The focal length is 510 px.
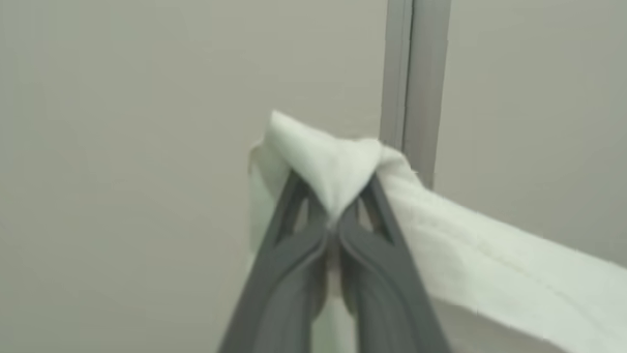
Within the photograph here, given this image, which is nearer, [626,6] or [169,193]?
[169,193]

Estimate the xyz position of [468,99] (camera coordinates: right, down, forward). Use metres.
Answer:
(0.173, -0.086, 0.556)

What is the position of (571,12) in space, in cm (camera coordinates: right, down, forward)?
(29.7, -18.7, 55.4)

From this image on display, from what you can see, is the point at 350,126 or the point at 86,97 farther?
the point at 350,126

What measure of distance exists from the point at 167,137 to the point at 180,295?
160 millimetres

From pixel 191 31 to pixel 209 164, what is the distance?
0.411ft

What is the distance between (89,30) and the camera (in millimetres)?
433

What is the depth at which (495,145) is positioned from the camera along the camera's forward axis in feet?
1.920

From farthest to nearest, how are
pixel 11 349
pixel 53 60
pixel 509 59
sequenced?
pixel 509 59
pixel 11 349
pixel 53 60

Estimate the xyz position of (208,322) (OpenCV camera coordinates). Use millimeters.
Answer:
(-106, 148, 539)

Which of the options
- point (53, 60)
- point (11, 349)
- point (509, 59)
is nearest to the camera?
point (53, 60)

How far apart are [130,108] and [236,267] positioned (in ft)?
0.619

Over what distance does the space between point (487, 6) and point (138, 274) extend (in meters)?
0.449

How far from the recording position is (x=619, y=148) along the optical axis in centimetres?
64.0

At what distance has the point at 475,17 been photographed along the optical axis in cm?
52.6

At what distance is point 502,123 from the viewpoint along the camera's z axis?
22.77 inches

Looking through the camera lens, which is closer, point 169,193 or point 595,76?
point 169,193

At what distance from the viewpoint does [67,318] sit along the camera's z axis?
49.6 centimetres

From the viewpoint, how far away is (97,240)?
48.5 cm

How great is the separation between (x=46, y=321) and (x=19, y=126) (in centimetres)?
18.3

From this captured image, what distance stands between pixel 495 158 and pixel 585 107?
137 mm

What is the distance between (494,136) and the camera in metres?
0.581

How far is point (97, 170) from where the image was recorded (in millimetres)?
468
